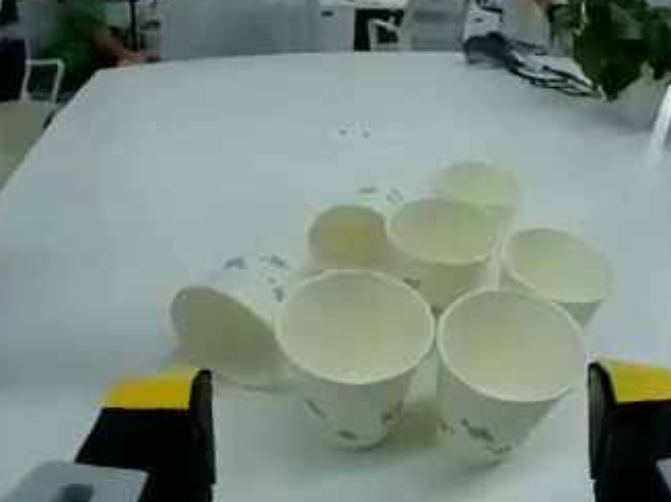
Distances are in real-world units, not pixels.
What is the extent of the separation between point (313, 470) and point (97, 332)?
0.612 feet

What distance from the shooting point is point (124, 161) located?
0.519 metres

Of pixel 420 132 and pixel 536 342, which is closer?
pixel 536 342

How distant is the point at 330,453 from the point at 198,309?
109 millimetres

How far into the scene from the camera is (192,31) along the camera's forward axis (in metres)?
0.959

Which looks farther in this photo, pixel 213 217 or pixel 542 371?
pixel 213 217

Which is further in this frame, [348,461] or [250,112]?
[250,112]

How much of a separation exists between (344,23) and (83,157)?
2.456m

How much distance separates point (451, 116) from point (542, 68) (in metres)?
0.602

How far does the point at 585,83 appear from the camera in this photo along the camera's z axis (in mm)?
961

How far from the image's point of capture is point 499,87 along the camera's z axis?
2.828 ft

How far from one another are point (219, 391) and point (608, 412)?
0.758 ft

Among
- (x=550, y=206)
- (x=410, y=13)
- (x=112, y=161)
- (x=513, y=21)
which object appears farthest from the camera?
(x=410, y=13)

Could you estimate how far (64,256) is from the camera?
1.175ft

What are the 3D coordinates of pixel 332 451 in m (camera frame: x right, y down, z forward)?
(-0.005, 0.114, 0.229)

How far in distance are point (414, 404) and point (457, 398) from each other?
7.6 cm

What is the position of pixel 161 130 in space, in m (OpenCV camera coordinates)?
(-0.268, -0.170, 0.607)

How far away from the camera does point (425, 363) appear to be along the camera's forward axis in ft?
0.922

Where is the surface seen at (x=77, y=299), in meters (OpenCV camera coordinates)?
(-0.214, 0.049, 0.316)

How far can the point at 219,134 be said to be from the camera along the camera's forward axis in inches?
23.30

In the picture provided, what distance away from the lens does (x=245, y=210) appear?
0.433 metres

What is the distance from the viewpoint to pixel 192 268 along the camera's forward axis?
358 millimetres

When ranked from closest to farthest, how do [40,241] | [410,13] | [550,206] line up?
[40,241]
[550,206]
[410,13]
